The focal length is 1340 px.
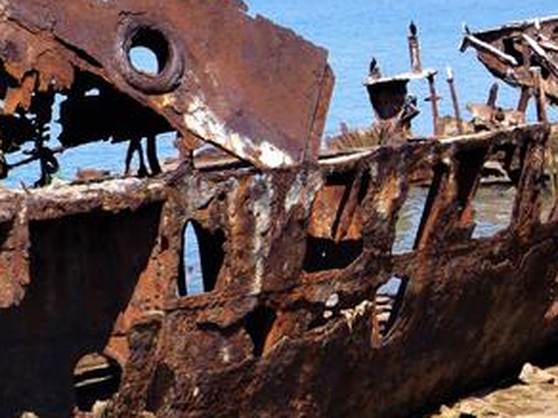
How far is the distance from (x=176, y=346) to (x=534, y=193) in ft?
10.3

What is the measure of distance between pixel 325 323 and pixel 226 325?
0.84 m

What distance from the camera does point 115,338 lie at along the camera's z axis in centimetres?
671

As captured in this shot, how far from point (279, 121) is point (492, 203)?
10.2m

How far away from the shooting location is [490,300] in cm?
831

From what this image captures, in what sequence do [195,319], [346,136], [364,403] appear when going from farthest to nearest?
[346,136]
[364,403]
[195,319]

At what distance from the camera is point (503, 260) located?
27.3ft

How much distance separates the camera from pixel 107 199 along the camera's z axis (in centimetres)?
604

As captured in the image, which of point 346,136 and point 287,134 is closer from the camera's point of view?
point 287,134

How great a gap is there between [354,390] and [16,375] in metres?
1.86

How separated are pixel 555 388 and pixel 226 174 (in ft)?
11.6

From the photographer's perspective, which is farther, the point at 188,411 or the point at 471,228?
the point at 471,228

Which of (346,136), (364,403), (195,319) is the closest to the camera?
(195,319)

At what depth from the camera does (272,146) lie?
263 inches

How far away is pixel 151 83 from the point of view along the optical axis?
6.41 metres

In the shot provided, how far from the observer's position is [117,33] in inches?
250

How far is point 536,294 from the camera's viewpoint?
886 cm

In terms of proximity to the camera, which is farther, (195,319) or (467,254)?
(467,254)

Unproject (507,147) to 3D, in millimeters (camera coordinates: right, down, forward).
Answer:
(1403, -376, 8213)

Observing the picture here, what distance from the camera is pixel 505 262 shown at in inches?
328

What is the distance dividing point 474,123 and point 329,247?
215 inches

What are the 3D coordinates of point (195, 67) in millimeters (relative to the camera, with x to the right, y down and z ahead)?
(-409, -695, 6562)

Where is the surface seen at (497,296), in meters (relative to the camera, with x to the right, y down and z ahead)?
(1.37, 0.55, 8.38)
